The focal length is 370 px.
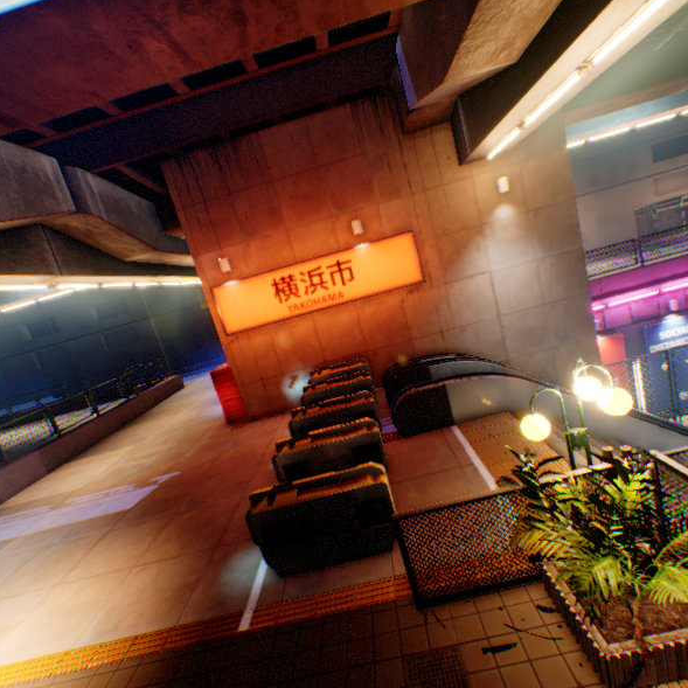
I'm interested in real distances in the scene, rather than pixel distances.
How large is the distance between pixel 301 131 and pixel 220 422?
33.9ft

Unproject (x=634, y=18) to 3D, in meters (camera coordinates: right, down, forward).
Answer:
(4.08, -4.56, 5.25)

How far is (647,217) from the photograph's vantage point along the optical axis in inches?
1458

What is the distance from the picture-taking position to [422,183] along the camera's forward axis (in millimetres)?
11748

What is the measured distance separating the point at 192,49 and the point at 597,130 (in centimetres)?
2173

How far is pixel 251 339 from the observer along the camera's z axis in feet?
41.8

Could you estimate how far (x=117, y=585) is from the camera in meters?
6.16

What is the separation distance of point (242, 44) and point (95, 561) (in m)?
9.36

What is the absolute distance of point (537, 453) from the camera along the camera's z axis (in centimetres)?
643

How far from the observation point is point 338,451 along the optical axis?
681 cm

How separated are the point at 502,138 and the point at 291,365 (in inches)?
355

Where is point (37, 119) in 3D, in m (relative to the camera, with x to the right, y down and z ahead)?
(-5.08, -3.72, 6.40)

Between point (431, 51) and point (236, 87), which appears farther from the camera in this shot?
point (236, 87)

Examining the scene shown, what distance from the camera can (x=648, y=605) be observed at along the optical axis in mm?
3111

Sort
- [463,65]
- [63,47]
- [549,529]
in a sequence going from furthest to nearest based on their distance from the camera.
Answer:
[463,65], [63,47], [549,529]

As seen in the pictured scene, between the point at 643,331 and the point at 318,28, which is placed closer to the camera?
the point at 318,28

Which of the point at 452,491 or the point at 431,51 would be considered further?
the point at 431,51

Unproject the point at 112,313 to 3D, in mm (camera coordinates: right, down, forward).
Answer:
(-23497, -3036, 38653)

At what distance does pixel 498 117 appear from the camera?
8.33 metres

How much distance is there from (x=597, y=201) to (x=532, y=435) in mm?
40580

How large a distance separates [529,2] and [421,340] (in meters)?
8.62

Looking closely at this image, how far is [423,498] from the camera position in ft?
20.1

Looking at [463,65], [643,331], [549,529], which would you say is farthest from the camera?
[643,331]
